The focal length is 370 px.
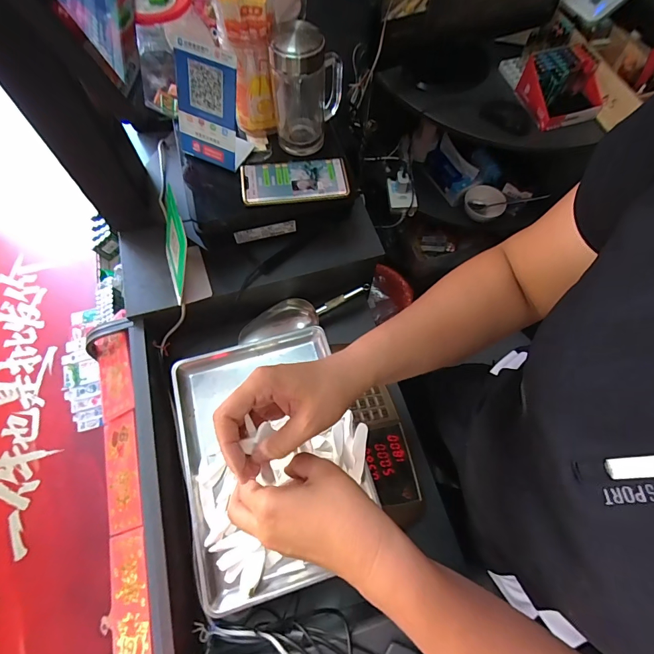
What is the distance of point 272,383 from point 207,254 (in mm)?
416

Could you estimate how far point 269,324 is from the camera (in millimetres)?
754

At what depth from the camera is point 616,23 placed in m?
0.94

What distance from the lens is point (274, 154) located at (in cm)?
62.6

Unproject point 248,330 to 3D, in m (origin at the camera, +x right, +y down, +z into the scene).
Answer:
(-0.156, 0.007, 0.740)

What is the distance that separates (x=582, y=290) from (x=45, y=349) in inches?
76.76

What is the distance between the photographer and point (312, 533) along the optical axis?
28.6cm

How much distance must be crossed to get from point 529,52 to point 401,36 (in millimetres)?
376

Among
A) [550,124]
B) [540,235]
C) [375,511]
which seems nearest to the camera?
[375,511]

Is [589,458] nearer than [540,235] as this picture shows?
Yes

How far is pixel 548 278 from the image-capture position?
335mm

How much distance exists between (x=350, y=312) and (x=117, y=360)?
456mm

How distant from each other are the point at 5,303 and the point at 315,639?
1944mm

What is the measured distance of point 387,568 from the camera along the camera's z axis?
10.55 inches

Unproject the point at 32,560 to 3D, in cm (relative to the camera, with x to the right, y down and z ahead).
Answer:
(-102.2, 80.8, 129.0)

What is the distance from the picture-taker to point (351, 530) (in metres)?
0.28

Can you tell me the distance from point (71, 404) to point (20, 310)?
0.54 metres

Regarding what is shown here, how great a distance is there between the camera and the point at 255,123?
61.9 cm

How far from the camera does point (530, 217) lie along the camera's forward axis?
117.6 centimetres

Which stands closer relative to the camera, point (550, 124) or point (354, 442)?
point (354, 442)

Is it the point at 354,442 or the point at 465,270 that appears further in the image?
the point at 354,442

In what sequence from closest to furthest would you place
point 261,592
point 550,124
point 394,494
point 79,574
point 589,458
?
point 589,458 < point 261,592 < point 394,494 < point 550,124 < point 79,574

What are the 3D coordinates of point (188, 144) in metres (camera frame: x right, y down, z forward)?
(-0.223, -0.293, 0.597)
